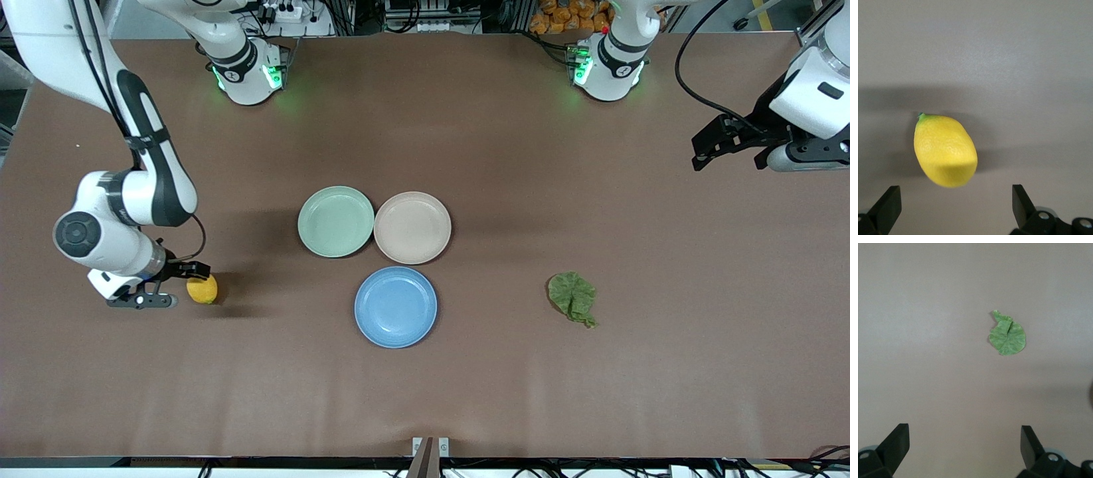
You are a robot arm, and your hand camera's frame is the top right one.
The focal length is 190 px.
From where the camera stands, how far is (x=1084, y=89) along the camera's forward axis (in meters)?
0.239

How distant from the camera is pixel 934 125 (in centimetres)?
19.9

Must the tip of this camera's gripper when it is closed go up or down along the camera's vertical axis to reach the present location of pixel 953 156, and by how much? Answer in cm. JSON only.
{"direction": "up", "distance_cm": 2.2}

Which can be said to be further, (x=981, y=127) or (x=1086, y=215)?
(x=1086, y=215)

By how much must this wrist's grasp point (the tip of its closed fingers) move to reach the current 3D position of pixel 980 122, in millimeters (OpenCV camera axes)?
(22, -54, 71)

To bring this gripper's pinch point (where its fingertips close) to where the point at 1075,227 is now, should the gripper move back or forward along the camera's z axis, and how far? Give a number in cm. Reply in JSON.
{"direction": "back", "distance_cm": 6.8}

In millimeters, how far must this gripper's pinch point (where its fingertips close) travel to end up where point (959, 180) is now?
30

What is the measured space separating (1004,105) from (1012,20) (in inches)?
3.77

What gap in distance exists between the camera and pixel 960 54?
0.215 metres

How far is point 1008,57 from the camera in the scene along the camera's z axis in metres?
0.221

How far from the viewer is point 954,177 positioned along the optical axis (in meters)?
0.190

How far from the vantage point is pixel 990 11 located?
0.687 ft

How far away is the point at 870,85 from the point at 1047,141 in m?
0.226

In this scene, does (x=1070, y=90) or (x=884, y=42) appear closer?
(x=884, y=42)

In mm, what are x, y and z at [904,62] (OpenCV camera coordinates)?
(-80, -62, 210)

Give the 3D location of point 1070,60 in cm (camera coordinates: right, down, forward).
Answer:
(11.4, -6.9, 23.0)

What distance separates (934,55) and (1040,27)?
0.124 metres

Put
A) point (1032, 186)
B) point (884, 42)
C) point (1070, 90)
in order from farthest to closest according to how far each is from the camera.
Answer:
point (1032, 186) → point (1070, 90) → point (884, 42)

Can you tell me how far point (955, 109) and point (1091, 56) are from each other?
176 mm

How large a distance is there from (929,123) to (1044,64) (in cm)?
15.0

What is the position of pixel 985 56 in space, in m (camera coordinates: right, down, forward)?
(0.011, -0.071, 0.218)

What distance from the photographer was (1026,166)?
9.92 inches

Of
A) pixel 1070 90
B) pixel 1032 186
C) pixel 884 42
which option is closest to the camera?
pixel 884 42

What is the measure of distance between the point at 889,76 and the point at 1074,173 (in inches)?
10.56

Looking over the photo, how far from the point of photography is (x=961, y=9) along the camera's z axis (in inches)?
8.10

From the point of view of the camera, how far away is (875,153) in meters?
0.227

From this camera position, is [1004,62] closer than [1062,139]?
Yes
